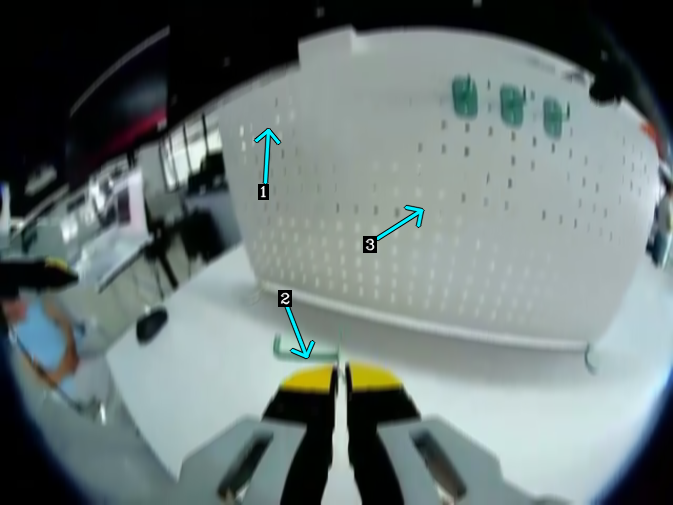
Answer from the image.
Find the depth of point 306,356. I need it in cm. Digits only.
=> 29.5
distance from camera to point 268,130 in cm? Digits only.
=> 26.4
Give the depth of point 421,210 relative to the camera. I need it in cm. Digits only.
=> 23.7
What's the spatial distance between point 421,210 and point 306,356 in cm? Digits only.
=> 24.4
